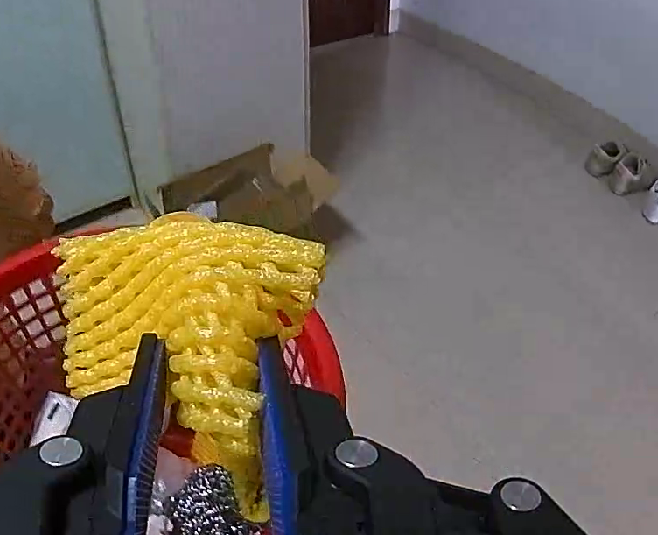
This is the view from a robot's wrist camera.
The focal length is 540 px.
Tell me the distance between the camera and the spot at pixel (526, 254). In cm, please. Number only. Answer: 126.6
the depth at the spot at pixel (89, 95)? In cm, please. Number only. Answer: 102.7
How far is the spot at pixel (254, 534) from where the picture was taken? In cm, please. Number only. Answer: 25.4
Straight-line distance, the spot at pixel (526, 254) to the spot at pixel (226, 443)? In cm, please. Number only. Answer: 127.4
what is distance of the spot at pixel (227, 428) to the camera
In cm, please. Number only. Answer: 9.7
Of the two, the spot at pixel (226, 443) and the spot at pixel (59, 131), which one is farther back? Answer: spot at pixel (59, 131)
